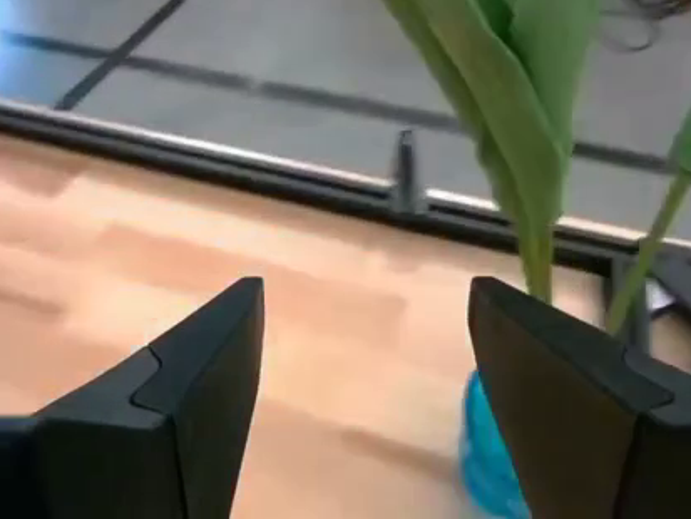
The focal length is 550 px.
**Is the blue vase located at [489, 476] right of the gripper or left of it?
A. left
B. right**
B.

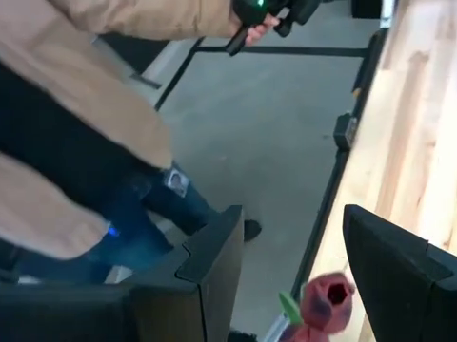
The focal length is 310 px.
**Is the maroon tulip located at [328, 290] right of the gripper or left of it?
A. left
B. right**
B.

